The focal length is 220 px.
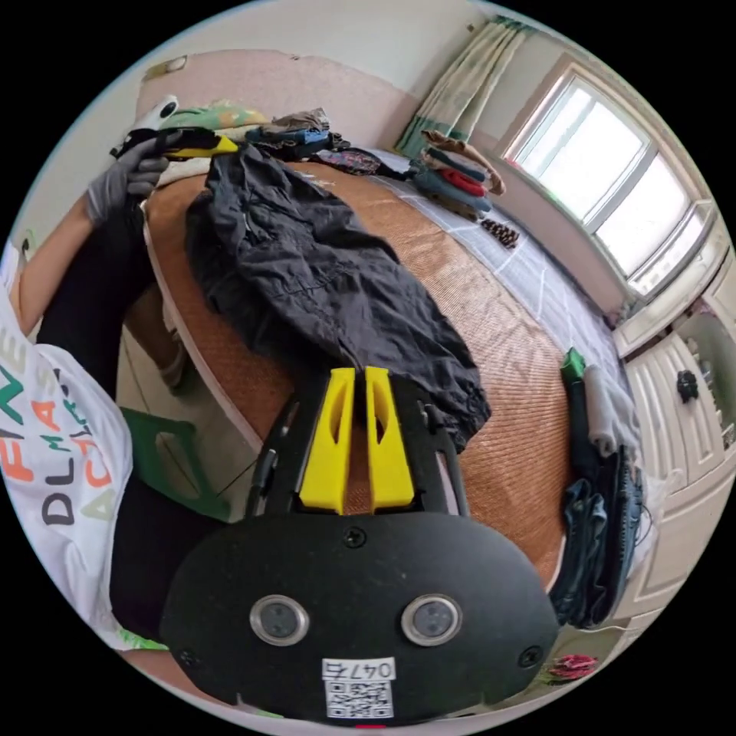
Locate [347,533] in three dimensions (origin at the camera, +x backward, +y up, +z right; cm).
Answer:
(-4.7, -4.1, -0.6)

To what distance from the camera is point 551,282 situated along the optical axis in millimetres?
1064

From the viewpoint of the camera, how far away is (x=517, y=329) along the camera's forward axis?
544 millimetres

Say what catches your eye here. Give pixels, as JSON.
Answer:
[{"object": "green stool", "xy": [177, 461]}, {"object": "white printed shirt", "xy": [53, 461]}, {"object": "black pants", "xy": [307, 261]}]

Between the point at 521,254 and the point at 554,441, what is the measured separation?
1.203m

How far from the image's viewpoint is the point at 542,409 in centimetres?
43.2

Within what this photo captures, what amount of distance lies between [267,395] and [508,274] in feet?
3.141

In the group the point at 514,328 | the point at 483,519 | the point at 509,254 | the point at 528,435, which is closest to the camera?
the point at 483,519

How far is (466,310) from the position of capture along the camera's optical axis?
0.473m

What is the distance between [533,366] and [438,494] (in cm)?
61.1

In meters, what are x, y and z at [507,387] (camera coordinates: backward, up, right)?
(-0.410, -0.028, 0.295)

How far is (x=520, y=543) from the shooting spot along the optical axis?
0.843ft

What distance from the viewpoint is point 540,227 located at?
1.507 m

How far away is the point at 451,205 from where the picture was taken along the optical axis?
0.836 metres

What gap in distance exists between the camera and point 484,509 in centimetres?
26.9

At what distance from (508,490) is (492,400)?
170 millimetres

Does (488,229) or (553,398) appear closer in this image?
(553,398)

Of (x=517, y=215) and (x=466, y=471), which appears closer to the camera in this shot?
(x=466, y=471)
